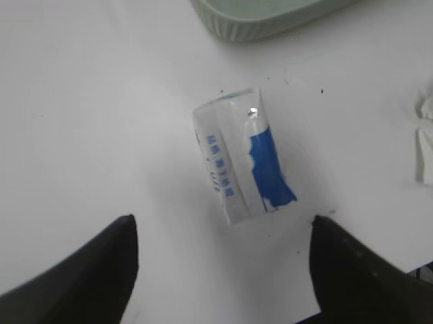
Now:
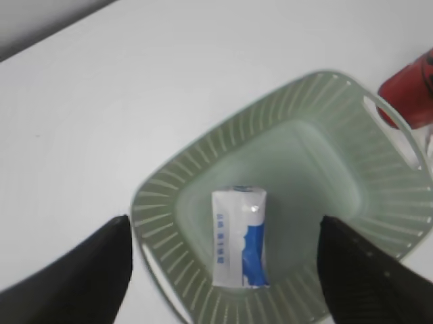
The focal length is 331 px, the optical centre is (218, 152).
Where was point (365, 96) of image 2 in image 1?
out of view
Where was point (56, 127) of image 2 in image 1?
out of view
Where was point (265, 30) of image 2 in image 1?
out of view
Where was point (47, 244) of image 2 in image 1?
out of view
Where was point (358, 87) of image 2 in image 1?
out of view
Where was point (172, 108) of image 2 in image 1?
out of view
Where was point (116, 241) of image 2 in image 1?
on the gripper
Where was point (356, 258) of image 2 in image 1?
on the gripper
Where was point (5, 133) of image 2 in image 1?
out of view
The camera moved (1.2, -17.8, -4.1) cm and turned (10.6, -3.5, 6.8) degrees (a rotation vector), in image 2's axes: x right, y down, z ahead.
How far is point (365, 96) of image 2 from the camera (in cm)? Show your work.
In image 1: out of view, so can't triangulate
Depth ≈ 26.0 cm
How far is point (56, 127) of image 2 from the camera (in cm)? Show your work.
In image 1: out of view, so can't triangulate
Depth ≈ 33.8 cm
